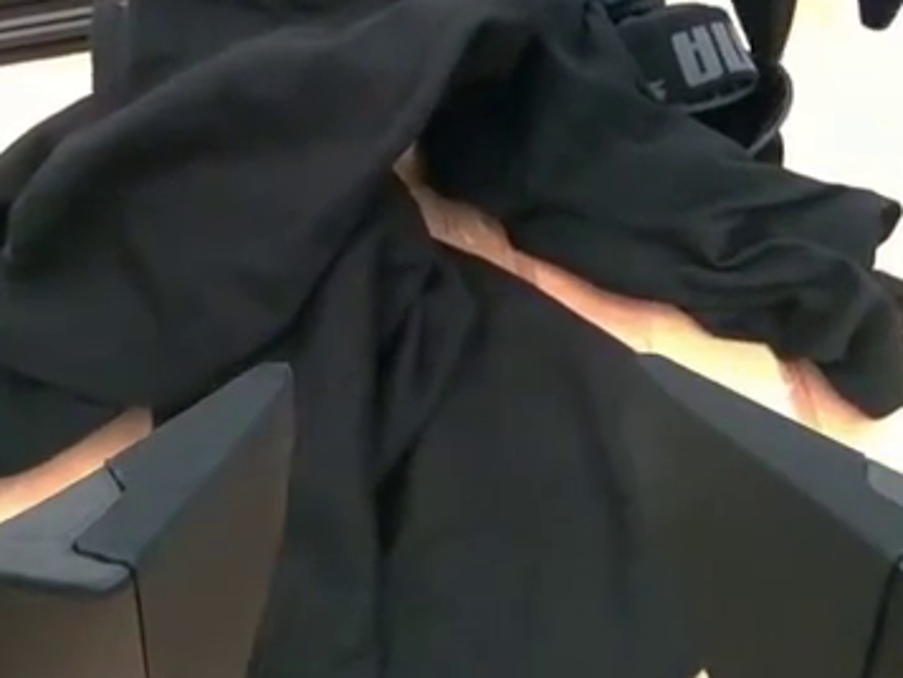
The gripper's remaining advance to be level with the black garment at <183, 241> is 20.3 centimetres.
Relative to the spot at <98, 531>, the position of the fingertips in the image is higher.
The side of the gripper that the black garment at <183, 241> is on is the left.
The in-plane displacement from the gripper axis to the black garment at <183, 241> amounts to 9.3 centimetres left and 4.8 centimetres down.
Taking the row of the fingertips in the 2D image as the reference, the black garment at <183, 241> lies above it.
